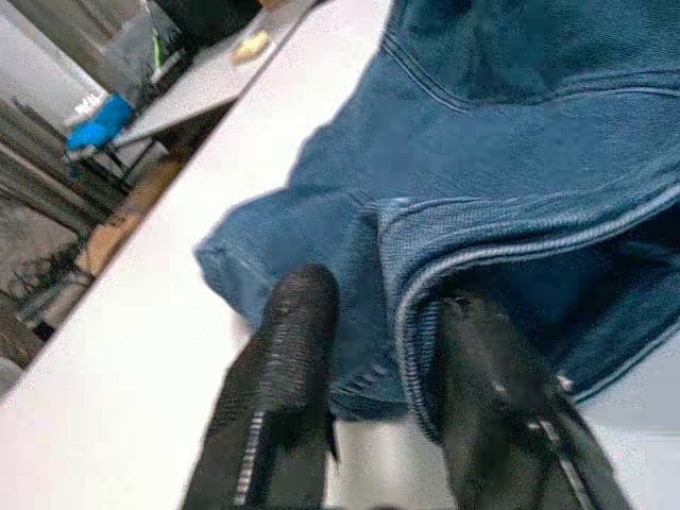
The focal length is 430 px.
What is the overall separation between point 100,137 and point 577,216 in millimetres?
1330

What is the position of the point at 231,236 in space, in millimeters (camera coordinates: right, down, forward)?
(-61, -10, 235)

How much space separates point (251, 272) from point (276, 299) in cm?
13.6

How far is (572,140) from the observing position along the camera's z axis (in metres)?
0.182

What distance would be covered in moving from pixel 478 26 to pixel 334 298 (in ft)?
0.713

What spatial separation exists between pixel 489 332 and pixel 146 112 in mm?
1243

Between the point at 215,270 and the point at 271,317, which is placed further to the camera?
the point at 215,270

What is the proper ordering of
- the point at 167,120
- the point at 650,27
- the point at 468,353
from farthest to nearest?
the point at 167,120
the point at 650,27
the point at 468,353

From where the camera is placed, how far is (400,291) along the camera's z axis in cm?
7.9

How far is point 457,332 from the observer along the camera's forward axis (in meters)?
0.069

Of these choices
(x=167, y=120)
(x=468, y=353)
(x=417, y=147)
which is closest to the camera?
(x=468, y=353)

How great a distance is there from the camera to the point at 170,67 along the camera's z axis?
1114mm

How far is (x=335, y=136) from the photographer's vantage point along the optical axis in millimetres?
300

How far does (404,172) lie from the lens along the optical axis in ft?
0.768

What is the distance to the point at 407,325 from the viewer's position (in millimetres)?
77

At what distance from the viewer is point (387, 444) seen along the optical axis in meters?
0.188

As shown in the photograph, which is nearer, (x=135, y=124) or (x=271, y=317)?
(x=271, y=317)

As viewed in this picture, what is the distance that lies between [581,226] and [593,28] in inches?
6.26

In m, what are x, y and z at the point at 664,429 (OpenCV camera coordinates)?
(0.103, 0.056, 0.134)

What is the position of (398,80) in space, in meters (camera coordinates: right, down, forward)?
(0.038, -0.117, 0.286)

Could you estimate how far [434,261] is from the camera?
78 millimetres

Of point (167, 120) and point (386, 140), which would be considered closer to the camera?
point (386, 140)

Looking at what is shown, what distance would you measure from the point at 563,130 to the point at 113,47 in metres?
1.304
